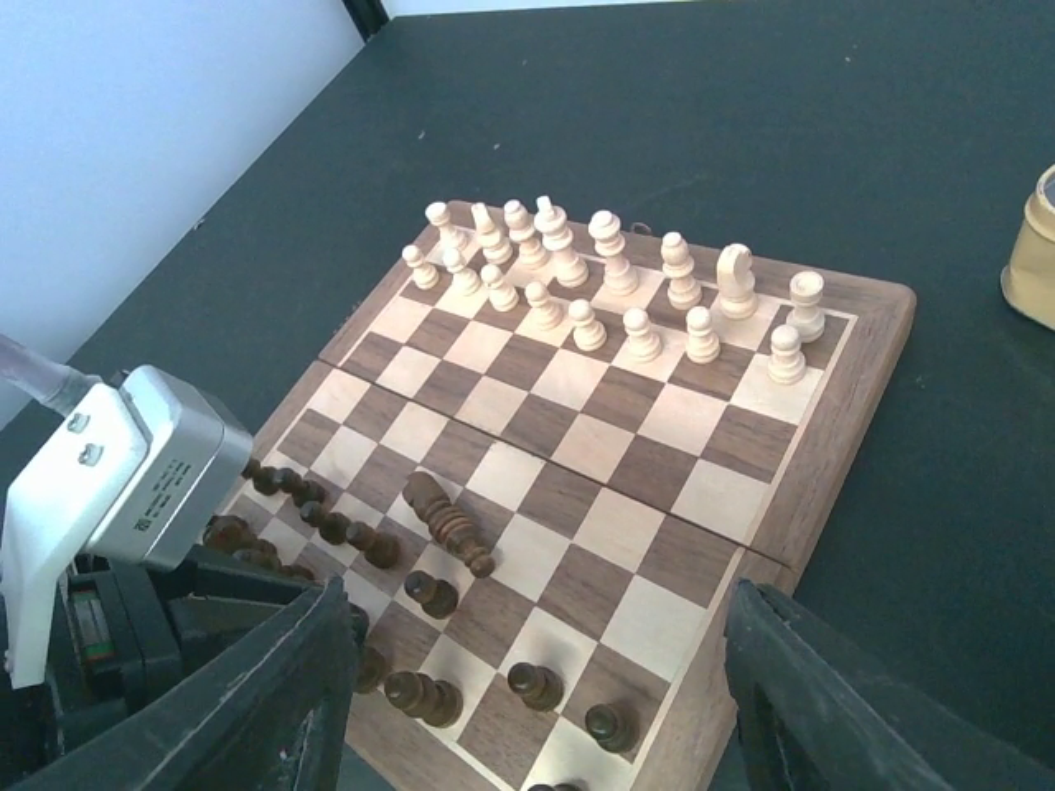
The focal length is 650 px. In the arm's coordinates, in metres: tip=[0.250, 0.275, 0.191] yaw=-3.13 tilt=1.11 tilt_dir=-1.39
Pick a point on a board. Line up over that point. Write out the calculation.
Board: at (628, 486)
Going straight down, the gripper lands at: (681, 757)
Error right in the picture ≈ -0.009 m
Error up in the picture ≈ 0.104 m
Picture right, in the arm's axes = (cos(yaw), sin(yaw)) = (cos(-3.13), sin(-3.13)) = (-1.000, -0.012)
Picture up, in the arm's axes = (-sin(yaw), cos(yaw)) = (0.012, -1.000)
Move = error right · picture right + error up · picture up = -0.009 · (-1.000, -0.012) + 0.104 · (0.012, -1.000) = (0.010, -0.104) m
Target = tip + move = (0.250, 0.275) + (0.010, -0.104) = (0.260, 0.171) m
Distance to move = √(0.010² + (-0.104)²) = 0.104 m
Lined up before the move (within 0.02 m)? 0.104 ≥ 0.02, so no
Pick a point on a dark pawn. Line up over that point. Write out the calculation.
Dark pawn: at (437, 597)
Going straight down, the gripper lands at: (681, 757)
Error right in the picture ≈ -0.091 m
Error up in the picture ≈ 0.061 m
Picture right, in the arm's axes = (cos(yaw), sin(yaw)) = (cos(-3.13), sin(-3.13)) = (-1.000, -0.012)
Picture up, in the arm's axes = (-sin(yaw), cos(yaw)) = (0.012, -1.000)
Move = error right · picture right + error up · picture up = -0.091 · (-1.000, -0.012) + 0.061 · (0.012, -1.000) = (0.092, -0.060) m
Target = tip + move = (0.250, 0.275) + (0.092, -0.060) = (0.342, 0.215) m
Distance to move = √(0.092² + (-0.060)²) = 0.110 m
Lined up before the move (within 0.02 m)? 0.110 ≥ 0.02, so no
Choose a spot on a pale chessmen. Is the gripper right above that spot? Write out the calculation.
Pale chessmen: at (605, 229)
Going straight down, the gripper lands at: (681, 757)
Error right in the picture ≈ -0.001 m
Error up in the picture ≈ 0.217 m
Picture right, in the arm's axes = (cos(yaw), sin(yaw)) = (cos(-3.13), sin(-3.13)) = (-1.000, -0.012)
Picture up, in the arm's axes = (-sin(yaw), cos(yaw)) = (0.012, -1.000)
Move = error right · picture right + error up · picture up = -0.001 · (-1.000, -0.012) + 0.217 · (0.012, -1.000) = (0.004, -0.217) m
Target = tip + move = (0.250, 0.275) + (0.004, -0.217) = (0.254, 0.058) m
Distance to move = √(0.004² + (-0.217)²) = 0.217 m
Lined up (within 0.02 m)? 0.217 ≥ 0.02, so no
